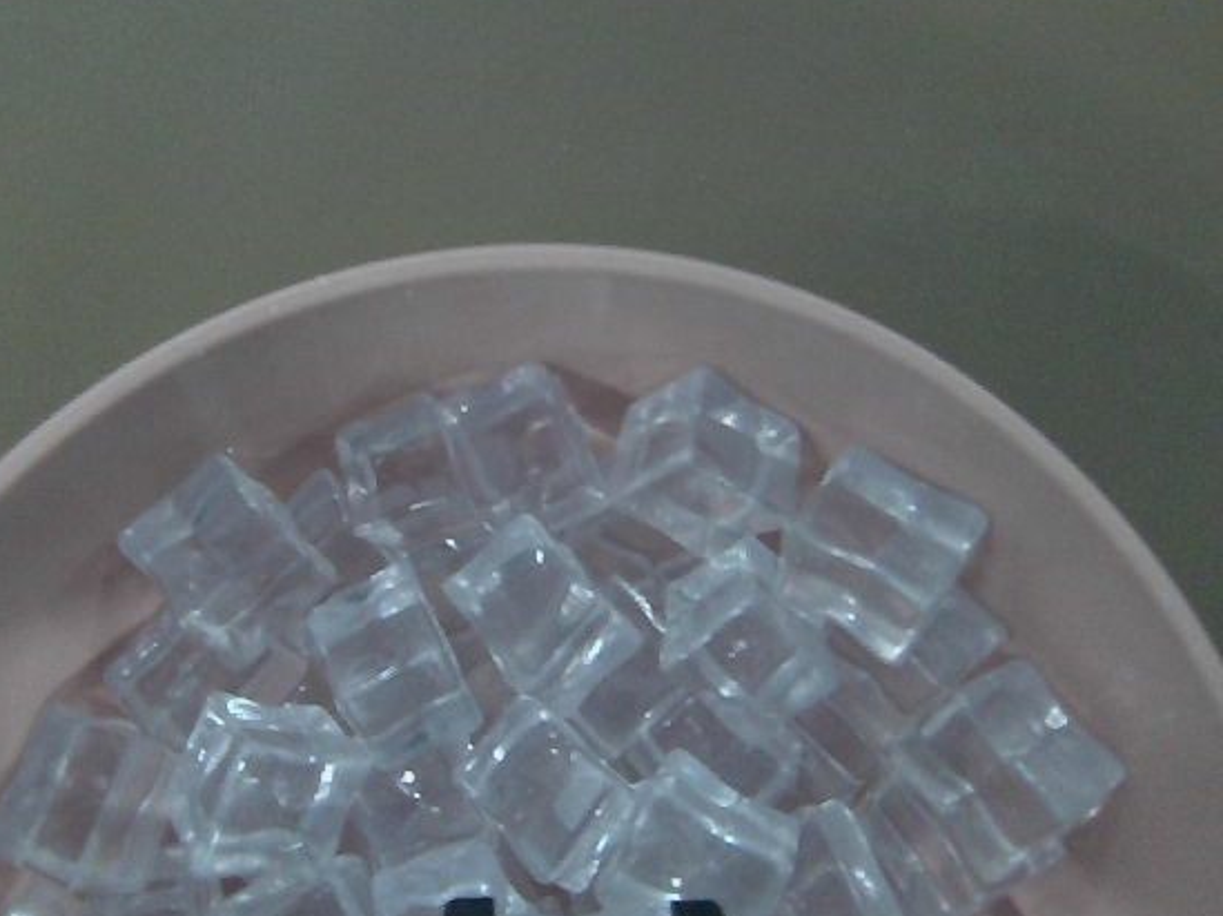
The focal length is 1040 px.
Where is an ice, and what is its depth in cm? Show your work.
Position in the image: (878, 547)
Opposite edges: (805, 507), (948, 594)
Size in pixels = sqrt((948 - 805)^2 + (594 - 507)^2) = 167 px
True size ≈ 2.5 cm
Depth = focal length * true size / size in pixels = 1040 * 2.5 / 167 = 15.6 cm
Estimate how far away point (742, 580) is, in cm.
17.1
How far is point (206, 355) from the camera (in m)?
0.135
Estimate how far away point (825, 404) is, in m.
0.163
